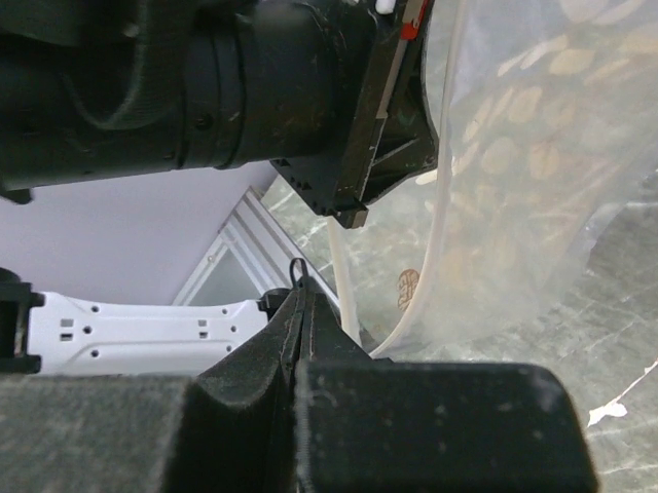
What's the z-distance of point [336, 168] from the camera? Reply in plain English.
About 16.9 centimetres.
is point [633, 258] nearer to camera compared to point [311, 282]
Yes.
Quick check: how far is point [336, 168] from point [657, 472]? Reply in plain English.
I'd say 37.9 centimetres.
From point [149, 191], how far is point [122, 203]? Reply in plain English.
Just about 3.9 centimetres.
